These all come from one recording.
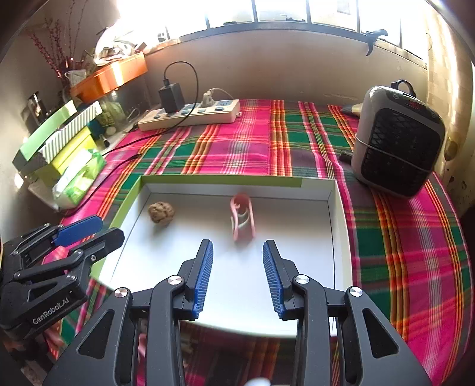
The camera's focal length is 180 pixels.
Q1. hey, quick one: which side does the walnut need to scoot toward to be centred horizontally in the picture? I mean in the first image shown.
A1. Right

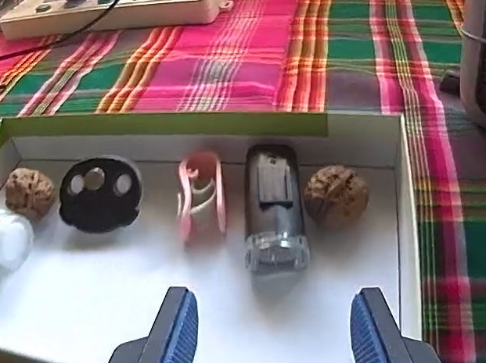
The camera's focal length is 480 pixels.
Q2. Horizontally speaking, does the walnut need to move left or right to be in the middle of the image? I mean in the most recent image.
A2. Left

